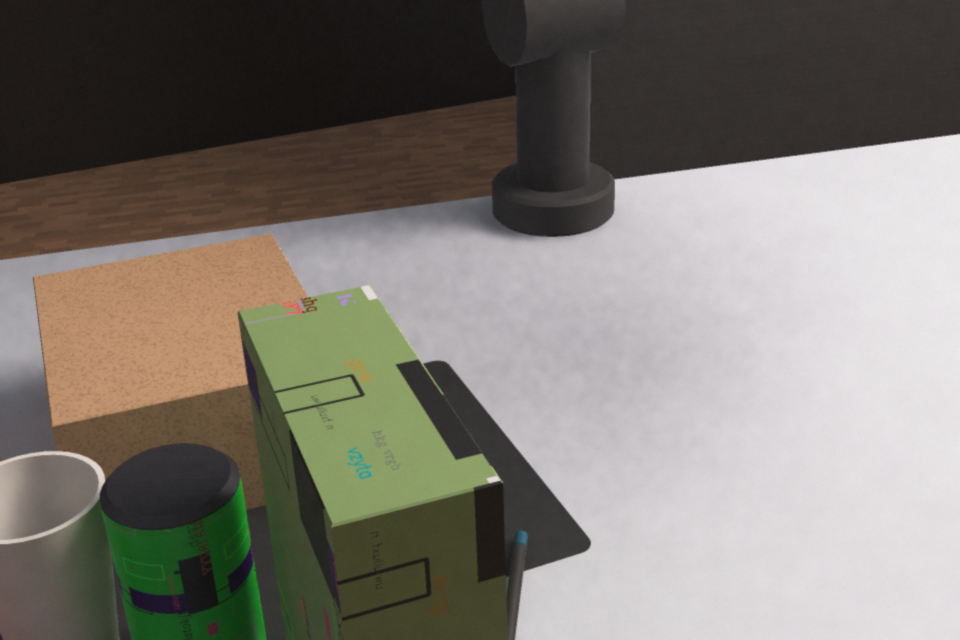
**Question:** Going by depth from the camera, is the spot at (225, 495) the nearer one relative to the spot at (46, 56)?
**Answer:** yes

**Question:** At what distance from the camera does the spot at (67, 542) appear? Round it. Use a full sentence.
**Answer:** Judging by eye, the spot at (67, 542) is 57 centimetres from the camera.

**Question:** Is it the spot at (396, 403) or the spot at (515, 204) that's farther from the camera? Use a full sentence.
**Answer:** From the camera's viewpoint, the farther of the spot at (396, 403) and the spot at (515, 204) is the spot at (515, 204).

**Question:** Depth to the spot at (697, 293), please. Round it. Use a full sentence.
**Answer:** The camera depth at the spot at (697, 293) is 98 centimetres.

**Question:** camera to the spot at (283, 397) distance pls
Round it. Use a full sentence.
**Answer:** The distance from the camera to the spot at (283, 397) is 46 centimetres.

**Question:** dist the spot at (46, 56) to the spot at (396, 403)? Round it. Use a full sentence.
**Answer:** The estimated distance from the spot at (396, 403) to the spot at (46, 56) is 260 centimetres.

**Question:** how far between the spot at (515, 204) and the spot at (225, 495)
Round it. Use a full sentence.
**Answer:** The actual distance between the spot at (515, 204) and the spot at (225, 495) is close to 57 centimetres.

